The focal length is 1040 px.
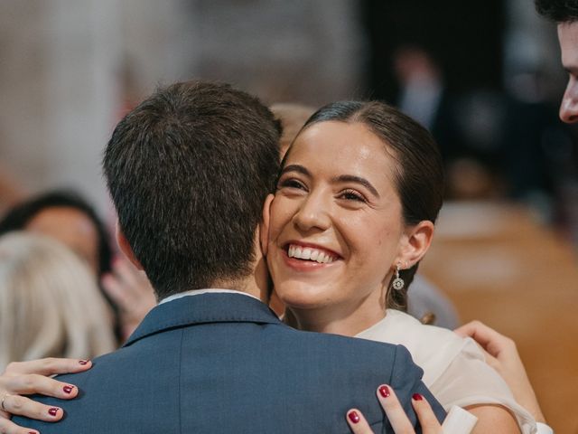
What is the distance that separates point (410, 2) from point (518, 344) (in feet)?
33.2

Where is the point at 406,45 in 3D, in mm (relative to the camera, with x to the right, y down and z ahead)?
(1731, -2514, 15258)

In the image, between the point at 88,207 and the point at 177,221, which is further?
the point at 88,207

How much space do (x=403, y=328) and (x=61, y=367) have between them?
2.50 feet

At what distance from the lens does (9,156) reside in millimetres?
8977

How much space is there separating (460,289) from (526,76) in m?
4.64

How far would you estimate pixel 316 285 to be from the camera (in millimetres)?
2221

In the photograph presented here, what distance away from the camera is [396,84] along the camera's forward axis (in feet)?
49.1

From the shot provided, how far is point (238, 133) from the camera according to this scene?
2.06m

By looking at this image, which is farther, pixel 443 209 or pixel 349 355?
pixel 443 209

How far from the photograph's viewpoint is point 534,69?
12.2m

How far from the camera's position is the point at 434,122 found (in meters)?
12.1

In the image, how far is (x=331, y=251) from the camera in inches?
88.0

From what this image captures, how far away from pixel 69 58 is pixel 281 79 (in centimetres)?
443

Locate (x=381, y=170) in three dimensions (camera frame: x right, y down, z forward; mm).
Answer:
(203, -102, 2273)

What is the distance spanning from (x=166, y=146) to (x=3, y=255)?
1675mm

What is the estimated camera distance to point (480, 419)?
208cm

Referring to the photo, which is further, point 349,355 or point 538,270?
point 538,270

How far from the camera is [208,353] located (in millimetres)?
1958

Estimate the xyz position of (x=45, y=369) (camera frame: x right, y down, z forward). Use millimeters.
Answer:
(-500, 312, 2133)

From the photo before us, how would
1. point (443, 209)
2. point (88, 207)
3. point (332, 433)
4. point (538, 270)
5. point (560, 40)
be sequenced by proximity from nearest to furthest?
point (332, 433) < point (560, 40) < point (88, 207) < point (538, 270) < point (443, 209)

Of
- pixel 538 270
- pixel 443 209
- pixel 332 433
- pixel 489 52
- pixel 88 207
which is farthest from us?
pixel 489 52

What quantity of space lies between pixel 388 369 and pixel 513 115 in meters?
10.0
